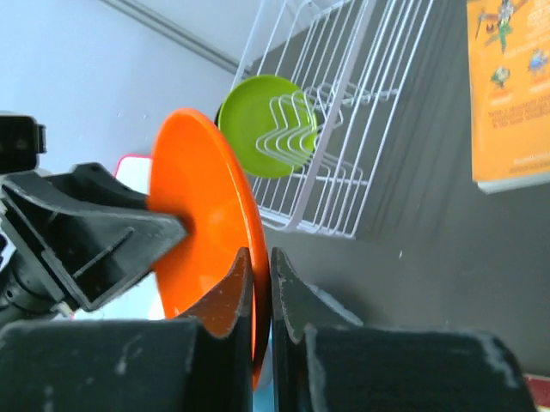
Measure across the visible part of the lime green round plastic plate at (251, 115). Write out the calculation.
Real span ≈ 14.9 cm
Opposite edges: (244, 80), (297, 169)
Span in pixels = √((297 − 244)² + (169 − 80)²) = 104 px
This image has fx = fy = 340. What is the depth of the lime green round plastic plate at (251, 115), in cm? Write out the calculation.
Depth = focal length × real span ÷ span in pixels = 340 × 14.9 ÷ 104 = 48.7 cm
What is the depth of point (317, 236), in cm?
45.4
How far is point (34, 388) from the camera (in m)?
0.030
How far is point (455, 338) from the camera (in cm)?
3.3
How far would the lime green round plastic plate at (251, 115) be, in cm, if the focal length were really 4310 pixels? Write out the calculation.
Depth = focal length × real span ÷ span in pixels = 4310 × 14.9 ÷ 104 = 617.5 cm
